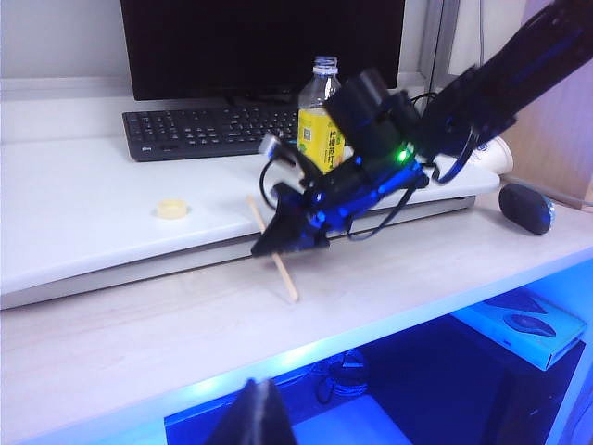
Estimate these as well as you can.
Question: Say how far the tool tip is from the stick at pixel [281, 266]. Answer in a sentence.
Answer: The Euclidean distance from the gripper fingertips to the stick at pixel [281, 266] is 40.6 centimeters.

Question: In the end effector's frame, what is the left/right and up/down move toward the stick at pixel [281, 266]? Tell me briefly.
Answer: Shift 2.2 centimeters to the left and 20.8 centimeters down.

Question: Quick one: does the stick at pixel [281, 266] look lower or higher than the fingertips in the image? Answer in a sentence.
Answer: The stick at pixel [281, 266] is higher in the image.

